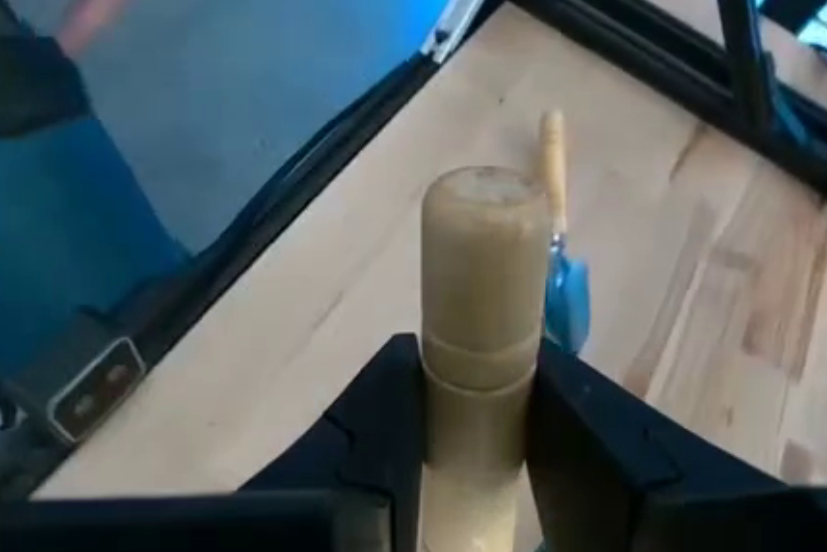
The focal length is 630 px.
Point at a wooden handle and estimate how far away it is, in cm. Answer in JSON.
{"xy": [486, 209], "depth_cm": 8.0}
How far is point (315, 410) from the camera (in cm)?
32.0
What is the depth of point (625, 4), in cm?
53.5
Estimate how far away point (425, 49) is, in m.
0.47
